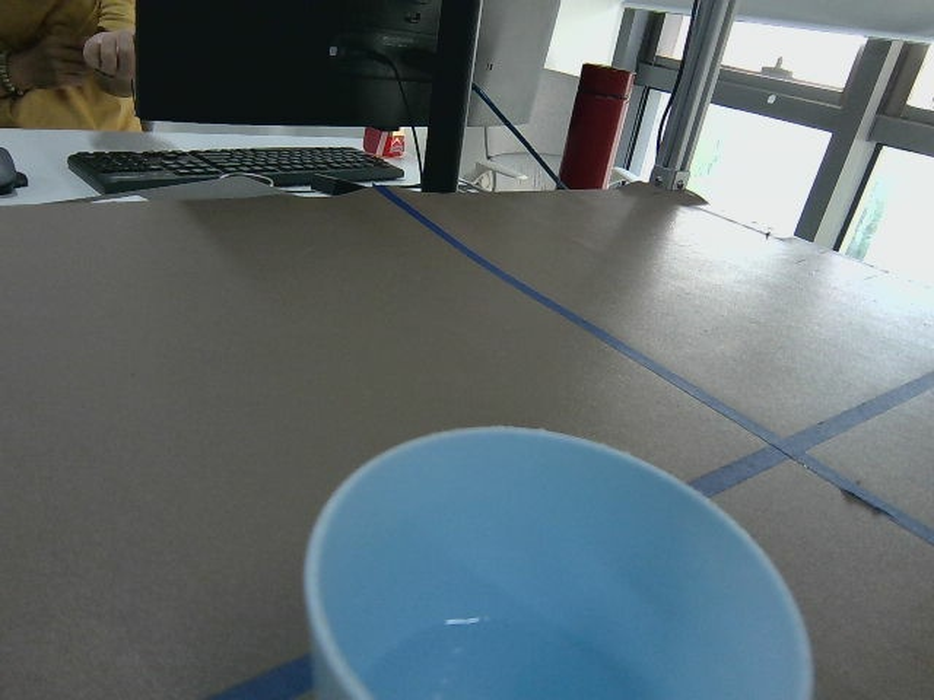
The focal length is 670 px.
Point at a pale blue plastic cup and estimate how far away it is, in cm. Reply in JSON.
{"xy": [488, 562], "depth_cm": 14.8}
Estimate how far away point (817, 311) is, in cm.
50.9
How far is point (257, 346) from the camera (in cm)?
33.1
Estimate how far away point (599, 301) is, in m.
0.458
